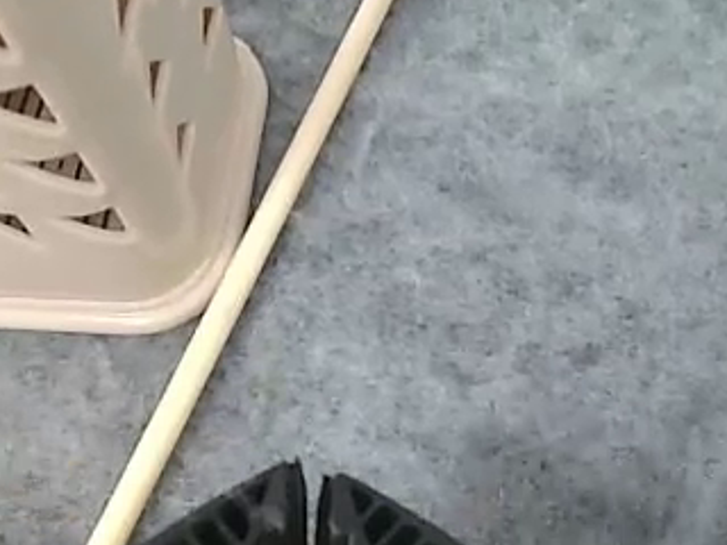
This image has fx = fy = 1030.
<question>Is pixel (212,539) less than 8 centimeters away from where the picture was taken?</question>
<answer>No.</answer>
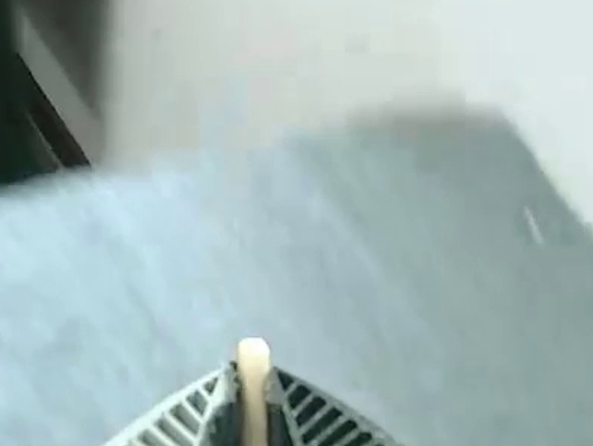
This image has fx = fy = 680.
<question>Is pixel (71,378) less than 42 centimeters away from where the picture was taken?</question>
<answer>Yes.</answer>
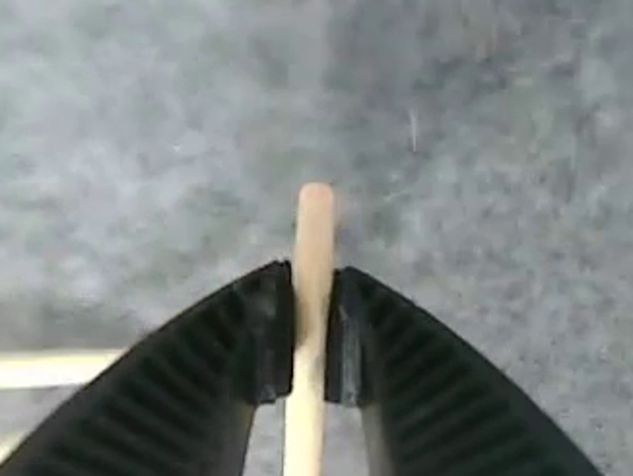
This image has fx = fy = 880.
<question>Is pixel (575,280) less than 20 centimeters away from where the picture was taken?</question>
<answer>Yes.</answer>
